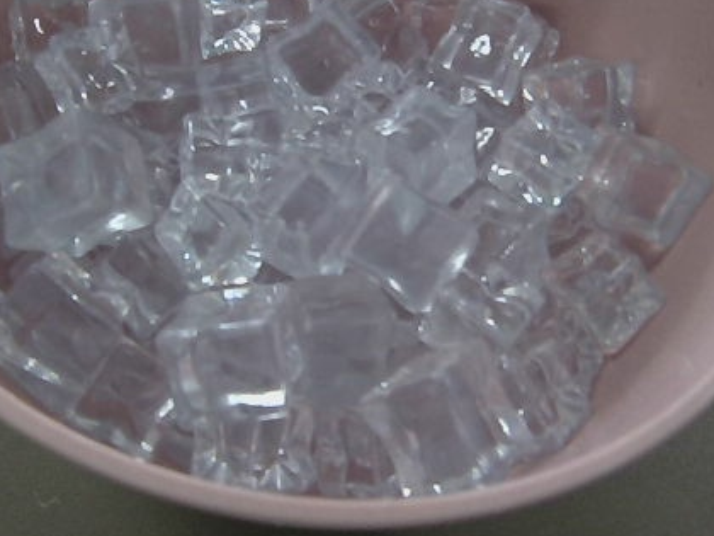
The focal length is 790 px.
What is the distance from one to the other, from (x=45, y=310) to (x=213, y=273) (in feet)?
0.114

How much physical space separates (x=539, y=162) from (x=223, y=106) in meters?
0.080

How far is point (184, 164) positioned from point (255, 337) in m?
0.047

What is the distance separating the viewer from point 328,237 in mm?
178

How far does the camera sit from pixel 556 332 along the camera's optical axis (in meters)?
0.178

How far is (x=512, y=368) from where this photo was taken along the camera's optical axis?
170mm

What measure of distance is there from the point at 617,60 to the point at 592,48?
10 millimetres

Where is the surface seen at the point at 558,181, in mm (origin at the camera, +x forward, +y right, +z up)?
(196, 50, 21)

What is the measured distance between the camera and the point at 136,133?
0.603 feet

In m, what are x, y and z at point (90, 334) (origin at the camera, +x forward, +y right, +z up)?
(0.158, -0.053, -0.013)

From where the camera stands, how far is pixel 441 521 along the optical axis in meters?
0.121

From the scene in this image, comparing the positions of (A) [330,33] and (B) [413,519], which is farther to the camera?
(A) [330,33]

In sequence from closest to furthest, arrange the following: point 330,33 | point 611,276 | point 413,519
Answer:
point 413,519, point 611,276, point 330,33

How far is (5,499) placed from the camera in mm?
202

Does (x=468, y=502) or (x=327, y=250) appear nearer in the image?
(x=468, y=502)

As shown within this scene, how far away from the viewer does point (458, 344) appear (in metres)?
0.170

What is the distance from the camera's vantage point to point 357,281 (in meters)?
0.173

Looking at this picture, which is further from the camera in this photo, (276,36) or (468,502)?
(276,36)

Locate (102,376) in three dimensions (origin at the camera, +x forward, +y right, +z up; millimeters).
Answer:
(155, -50, -21)

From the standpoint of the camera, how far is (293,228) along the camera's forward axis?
17.8 cm

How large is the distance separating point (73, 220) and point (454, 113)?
0.094 meters

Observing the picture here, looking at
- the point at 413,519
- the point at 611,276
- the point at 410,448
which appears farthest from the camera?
the point at 611,276

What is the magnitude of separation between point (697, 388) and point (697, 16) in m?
0.109
